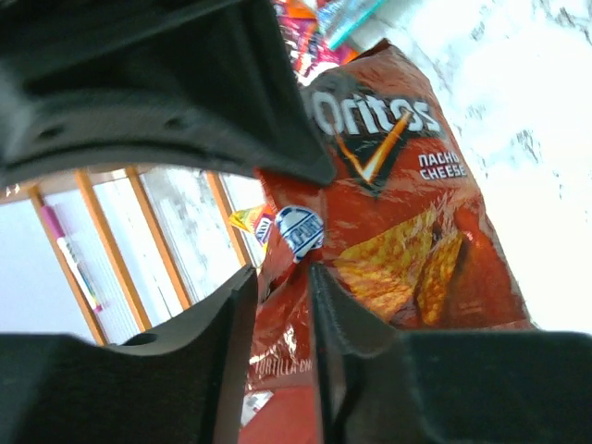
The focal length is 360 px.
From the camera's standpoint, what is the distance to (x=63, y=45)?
76 mm

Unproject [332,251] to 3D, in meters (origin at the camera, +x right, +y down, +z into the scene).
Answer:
(0.014, 0.010, 0.150)

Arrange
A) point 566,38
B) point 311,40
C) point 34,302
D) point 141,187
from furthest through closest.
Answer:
point 141,187, point 34,302, point 311,40, point 566,38

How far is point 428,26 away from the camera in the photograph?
0.296 m

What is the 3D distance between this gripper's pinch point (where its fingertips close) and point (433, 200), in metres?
0.087

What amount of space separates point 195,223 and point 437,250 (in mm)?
412

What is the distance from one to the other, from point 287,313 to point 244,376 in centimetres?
4.6

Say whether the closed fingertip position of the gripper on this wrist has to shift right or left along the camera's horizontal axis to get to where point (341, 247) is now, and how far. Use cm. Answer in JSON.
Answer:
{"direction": "right", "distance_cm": 2.5}

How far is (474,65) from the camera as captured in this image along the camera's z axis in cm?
28.7

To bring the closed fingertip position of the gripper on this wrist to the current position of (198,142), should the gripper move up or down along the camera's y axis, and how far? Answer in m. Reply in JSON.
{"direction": "up", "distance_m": 0.046}

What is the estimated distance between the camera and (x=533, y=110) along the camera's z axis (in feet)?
0.903

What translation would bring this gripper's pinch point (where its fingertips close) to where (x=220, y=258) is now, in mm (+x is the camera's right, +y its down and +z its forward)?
(-108, 28, 381)

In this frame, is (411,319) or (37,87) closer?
(37,87)

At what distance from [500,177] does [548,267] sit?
3.39 inches

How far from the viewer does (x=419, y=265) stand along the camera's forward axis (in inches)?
7.33

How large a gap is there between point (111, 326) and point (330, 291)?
42.6cm

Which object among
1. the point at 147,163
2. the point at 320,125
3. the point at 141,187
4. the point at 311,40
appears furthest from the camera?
the point at 141,187

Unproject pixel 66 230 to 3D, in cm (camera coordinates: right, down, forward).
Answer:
(-27.9, 0.5, 43.0)

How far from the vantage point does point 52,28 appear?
2.96 inches

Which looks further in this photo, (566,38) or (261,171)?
(566,38)

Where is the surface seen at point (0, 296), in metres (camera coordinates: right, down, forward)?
(-0.379, 0.088, 0.454)

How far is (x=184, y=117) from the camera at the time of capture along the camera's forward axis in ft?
0.339

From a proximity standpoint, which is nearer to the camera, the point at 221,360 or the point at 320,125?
the point at 221,360

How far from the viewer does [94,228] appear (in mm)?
391

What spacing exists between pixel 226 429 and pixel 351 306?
0.042 meters

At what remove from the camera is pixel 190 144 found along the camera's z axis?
121 millimetres

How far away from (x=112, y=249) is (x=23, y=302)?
19.9 centimetres
